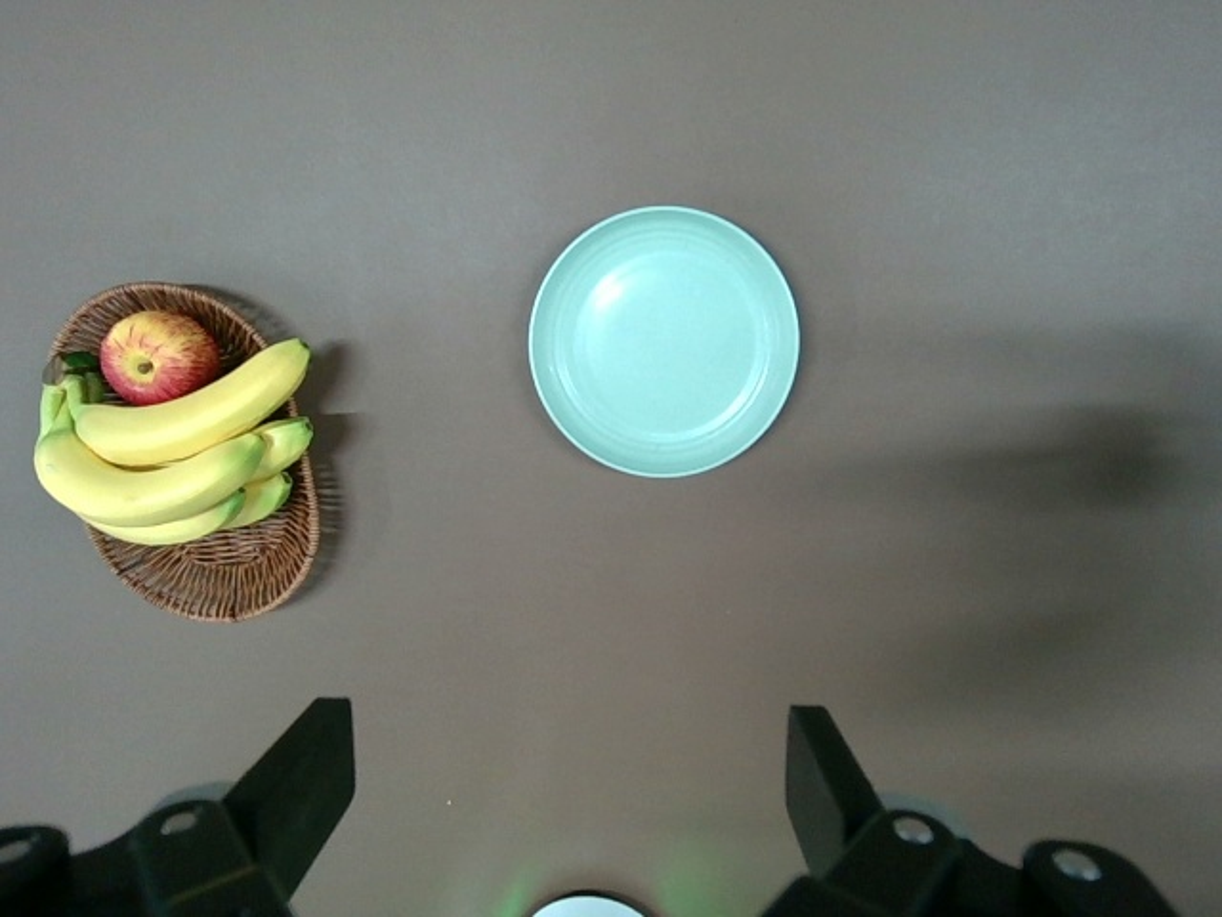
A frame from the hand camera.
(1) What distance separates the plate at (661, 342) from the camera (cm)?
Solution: Approximately 56.6 cm.
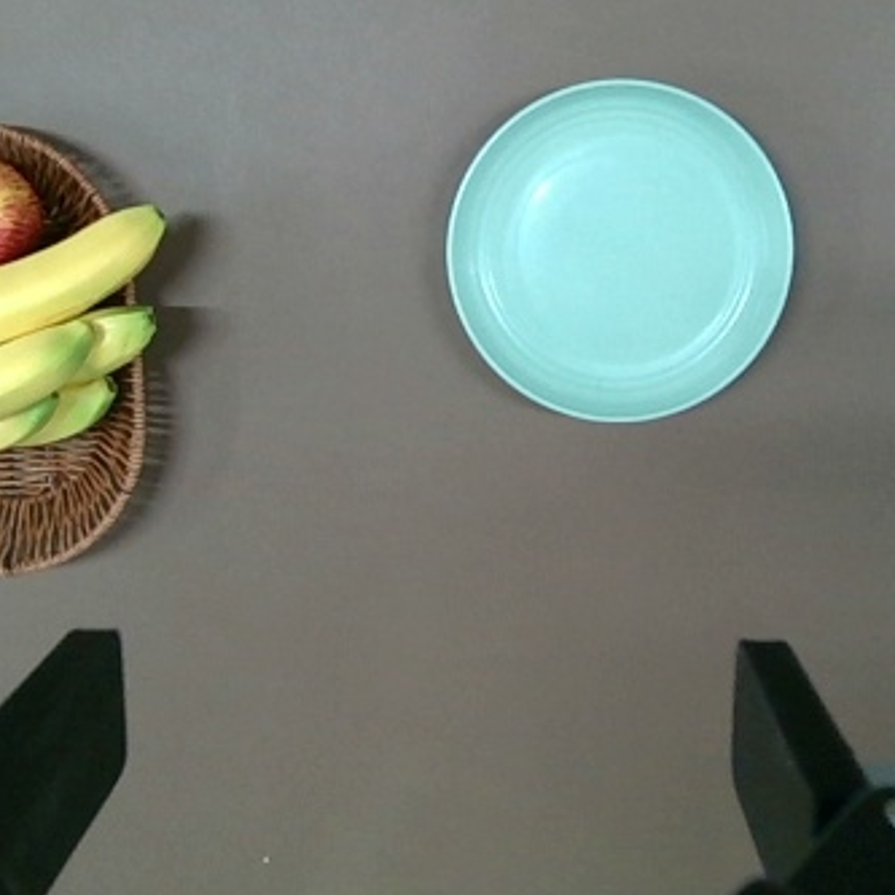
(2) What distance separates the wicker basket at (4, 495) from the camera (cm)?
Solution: Approximately 66.6 cm.
